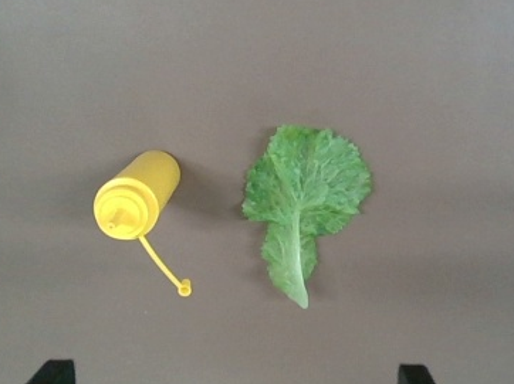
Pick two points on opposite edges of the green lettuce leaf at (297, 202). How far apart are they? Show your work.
Physical span ≈ 14.2 cm
Edge pixels: (265, 261), (336, 133)
Span in the image = sqrt((336 - 265)^2 + (261 - 133)^2) = 146 px
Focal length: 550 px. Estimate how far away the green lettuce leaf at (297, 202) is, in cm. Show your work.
Depth = focal length * physical span / span in the image = 550 * 14.2 / 146 = 53.5 cm
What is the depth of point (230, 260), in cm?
55.9
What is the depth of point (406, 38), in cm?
51.4
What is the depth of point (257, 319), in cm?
57.3
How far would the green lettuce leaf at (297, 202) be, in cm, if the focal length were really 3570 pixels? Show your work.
Depth = focal length * physical span / span in the image = 3570 * 14.2 / 146 = 347.2 cm
